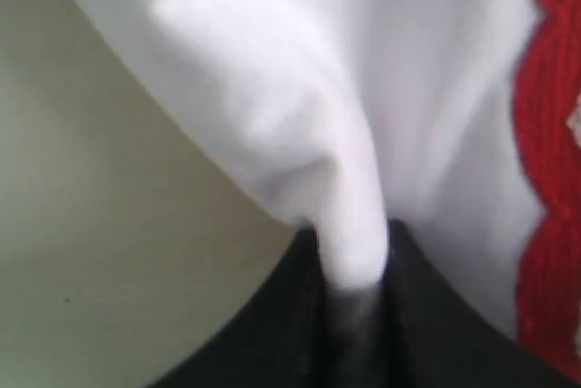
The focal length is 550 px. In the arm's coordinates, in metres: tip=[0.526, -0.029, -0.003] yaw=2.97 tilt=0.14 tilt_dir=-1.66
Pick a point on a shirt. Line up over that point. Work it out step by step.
Shirt: at (353, 231)
Going straight down, the gripper lands at: (352, 263)
Error right in the picture ≈ 0.000 m
Error up in the picture ≈ 0.015 m
Picture right, in the arm's axes = (cos(yaw), sin(yaw)) = (cos(2.97), sin(2.97)) = (-0.985, 0.171)
Picture up, in the arm's axes = (-sin(yaw), cos(yaw)) = (-0.171, -0.985)
Move = error right × picture right + error up × picture up = 0.000 × (-0.985, 0.171) + 0.015 × (-0.171, -0.985) = (-0.003, -0.015) m
Goal = tip + move = (0.526, -0.029) + (-0.003, -0.015) = (0.523, -0.044) m
Length of the move = √((-0.003)² + (-0.015)²) = 0.015 m
Lined up already (within 0.02 m)? 0.015 < 0.02, so yes
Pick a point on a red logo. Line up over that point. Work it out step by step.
Red logo: at (555, 153)
Going straight down, the gripper lands at: (352, 263)
Error right in the picture ≈ 0.041 m
Error up in the picture ≈ 0.025 m
Picture right, in the arm's axes = (cos(yaw), sin(yaw)) = (cos(2.97), sin(2.97)) = (-0.985, 0.171)
Picture up, in the arm's axes = (-sin(yaw), cos(yaw)) = (-0.171, -0.985)
Move = error right × picture right + error up × picture up = 0.041 × (-0.985, 0.171) + 0.025 × (-0.171, -0.985) = (-0.045, -0.018) m
Goal = tip + move = (0.526, -0.029) + (-0.045, -0.018) = (0.481, -0.047) m
Length of the move = √((-0.045)² + (-0.018)²) = 0.048 m
Lined up already (within 0.02 m)? 0.048 ≥ 0.02, so no
